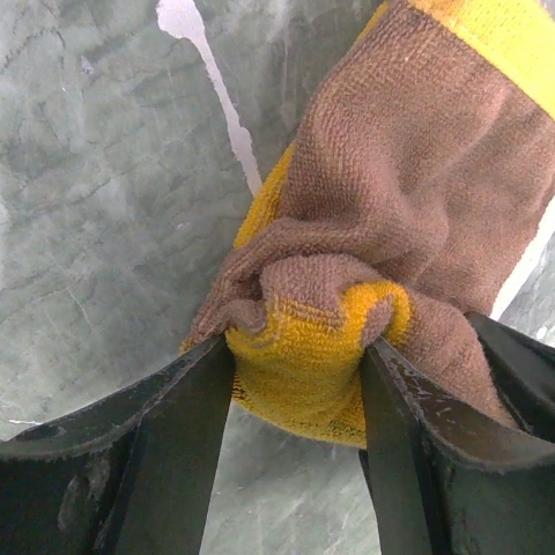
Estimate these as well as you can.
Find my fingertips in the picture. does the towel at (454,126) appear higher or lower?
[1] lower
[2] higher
[2]
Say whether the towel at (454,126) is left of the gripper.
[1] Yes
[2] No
[2]
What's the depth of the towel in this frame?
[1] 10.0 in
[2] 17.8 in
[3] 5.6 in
[3]
